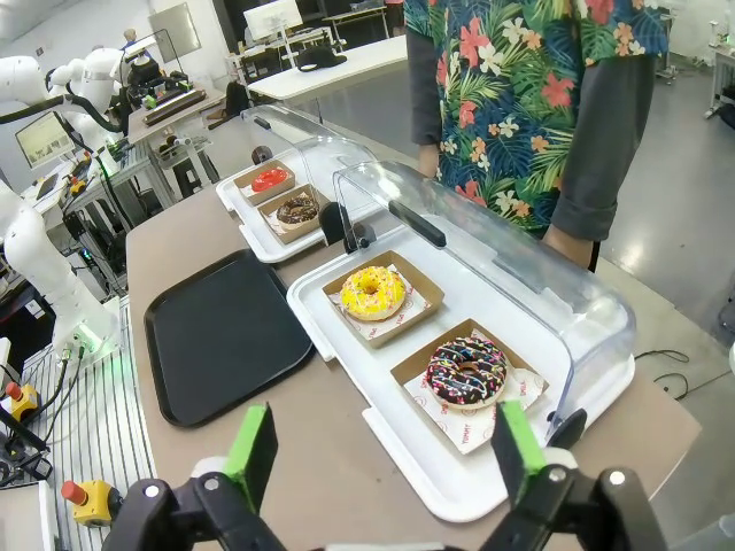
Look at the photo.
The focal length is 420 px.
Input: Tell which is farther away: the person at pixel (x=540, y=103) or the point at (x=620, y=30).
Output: The person at pixel (x=540, y=103)
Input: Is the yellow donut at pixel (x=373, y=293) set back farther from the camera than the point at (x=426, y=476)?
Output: Yes
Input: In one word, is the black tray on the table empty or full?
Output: Empty
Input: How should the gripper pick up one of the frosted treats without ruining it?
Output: Gently, by its cardboard box
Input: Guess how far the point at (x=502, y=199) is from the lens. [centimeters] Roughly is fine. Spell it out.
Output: Fifty-nine centimetres
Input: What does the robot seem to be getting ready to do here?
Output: Serving donuts onto a tray
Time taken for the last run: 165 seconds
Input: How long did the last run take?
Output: The last run took 165 seconds.
